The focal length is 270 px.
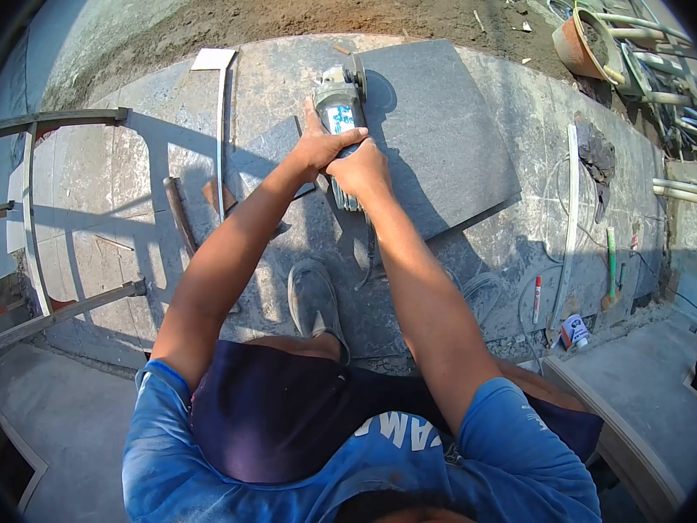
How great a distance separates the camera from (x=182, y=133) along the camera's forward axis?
489 millimetres

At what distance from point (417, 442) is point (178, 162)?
69.4 cm

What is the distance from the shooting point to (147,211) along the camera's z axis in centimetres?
52.4

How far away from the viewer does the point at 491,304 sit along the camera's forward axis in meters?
0.579

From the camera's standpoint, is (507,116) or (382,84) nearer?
(382,84)

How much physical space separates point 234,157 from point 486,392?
60.4 centimetres

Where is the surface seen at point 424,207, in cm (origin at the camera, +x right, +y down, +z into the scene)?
(14.3, -10.2, 48.5)

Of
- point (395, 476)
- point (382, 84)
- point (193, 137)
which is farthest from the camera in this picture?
point (193, 137)

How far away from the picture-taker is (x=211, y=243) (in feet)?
0.960

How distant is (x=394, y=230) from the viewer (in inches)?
12.54

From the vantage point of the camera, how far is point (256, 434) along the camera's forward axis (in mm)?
151

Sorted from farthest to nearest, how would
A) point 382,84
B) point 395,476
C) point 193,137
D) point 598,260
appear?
point 598,260, point 193,137, point 382,84, point 395,476

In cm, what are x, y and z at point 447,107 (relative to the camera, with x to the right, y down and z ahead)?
(19.7, -30.7, 44.5)

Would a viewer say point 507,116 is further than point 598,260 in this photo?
No

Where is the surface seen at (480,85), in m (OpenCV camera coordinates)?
(0.331, -0.447, 0.508)

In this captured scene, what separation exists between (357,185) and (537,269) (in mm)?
615

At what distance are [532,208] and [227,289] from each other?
724mm

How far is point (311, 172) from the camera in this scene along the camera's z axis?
0.369 m

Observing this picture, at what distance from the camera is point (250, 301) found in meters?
0.592

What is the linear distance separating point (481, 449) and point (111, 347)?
3.351 ft

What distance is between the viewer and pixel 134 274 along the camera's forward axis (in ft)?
1.819

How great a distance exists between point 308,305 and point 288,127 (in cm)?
37.7

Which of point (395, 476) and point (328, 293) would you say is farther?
point (328, 293)
